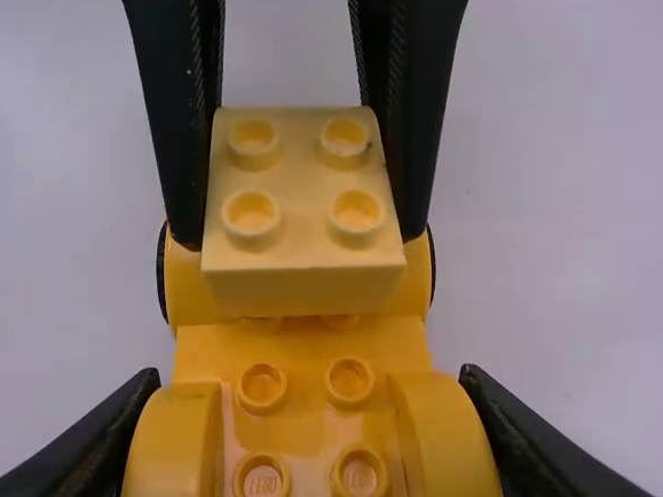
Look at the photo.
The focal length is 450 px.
Grasp planning: width of the pale yellow block seen at <302, 283>? approximately 3cm
What distance is the pale yellow block seen at <302, 283> from the camera at? approximately 7cm
